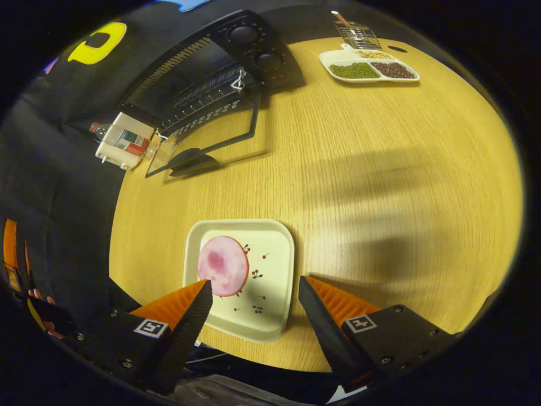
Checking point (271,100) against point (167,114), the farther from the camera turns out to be point (167,114).
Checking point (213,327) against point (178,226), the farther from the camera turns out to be point (178,226).
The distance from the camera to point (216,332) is 0.169m.
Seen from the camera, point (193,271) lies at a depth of 0.203m.
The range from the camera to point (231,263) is 0.187m.
